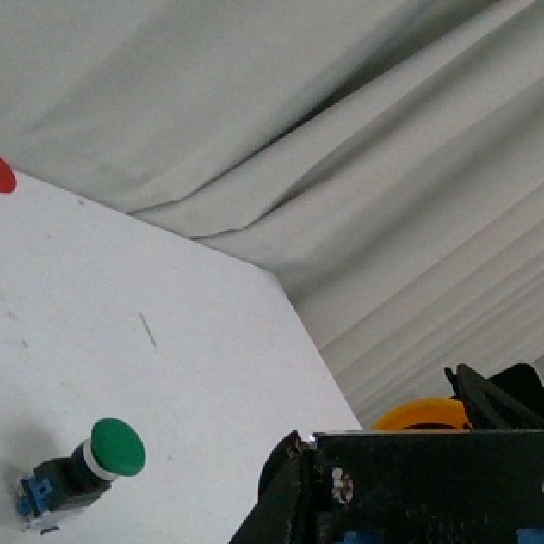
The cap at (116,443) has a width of 36 mm.
